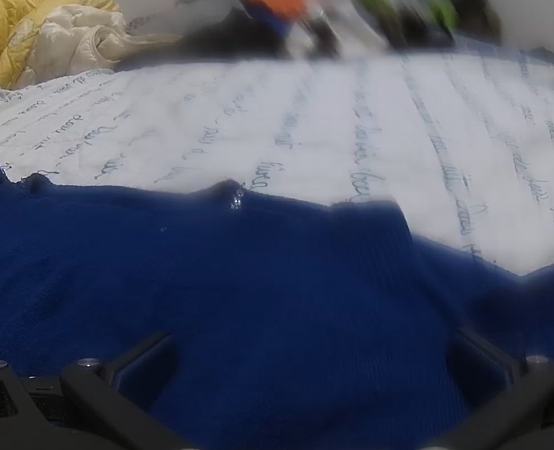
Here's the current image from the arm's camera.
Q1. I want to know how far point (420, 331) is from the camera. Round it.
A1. About 16 centimeters from the camera.

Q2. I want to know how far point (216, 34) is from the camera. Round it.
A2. About 71 centimeters from the camera.

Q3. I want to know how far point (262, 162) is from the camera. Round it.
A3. About 31 centimeters from the camera.

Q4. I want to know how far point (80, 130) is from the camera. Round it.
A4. About 41 centimeters from the camera.

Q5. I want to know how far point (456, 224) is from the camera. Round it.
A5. About 23 centimeters from the camera.

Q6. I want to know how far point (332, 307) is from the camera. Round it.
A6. About 18 centimeters from the camera.

